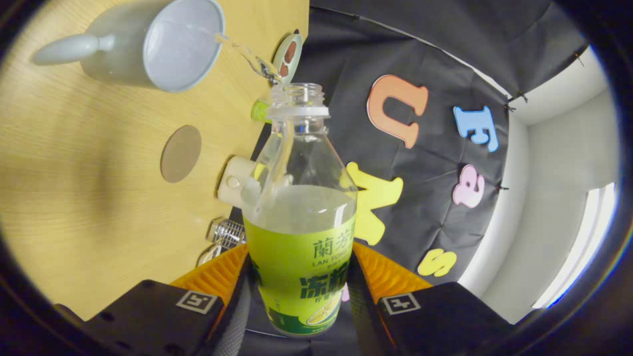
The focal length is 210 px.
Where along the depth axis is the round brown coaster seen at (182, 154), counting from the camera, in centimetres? Somewhere near 34.3cm.
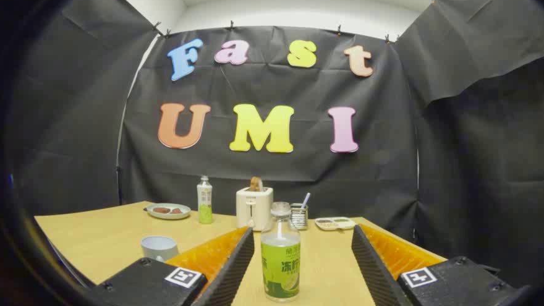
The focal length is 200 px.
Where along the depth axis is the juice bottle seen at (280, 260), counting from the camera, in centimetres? Somewhere near 22.2cm.
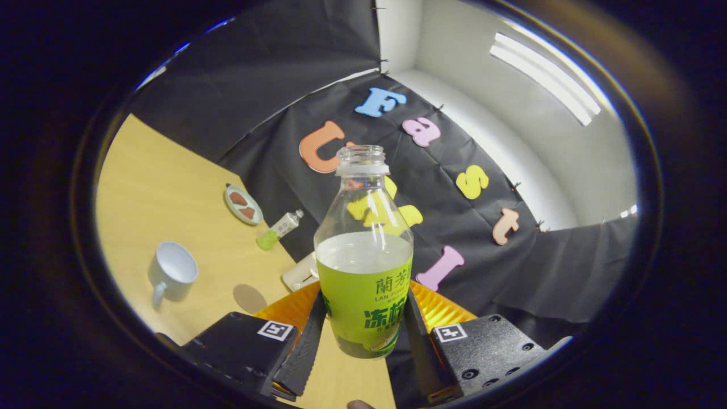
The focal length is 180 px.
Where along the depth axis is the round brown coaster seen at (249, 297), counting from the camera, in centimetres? Somewhere near 32.8cm.
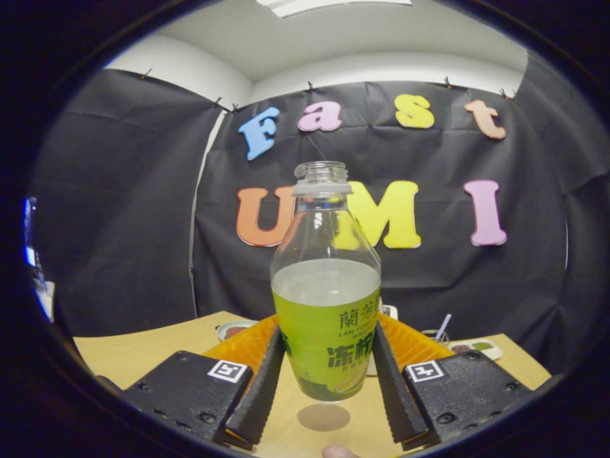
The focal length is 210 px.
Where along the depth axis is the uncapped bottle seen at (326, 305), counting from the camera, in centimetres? Somewhere near 9.1cm.
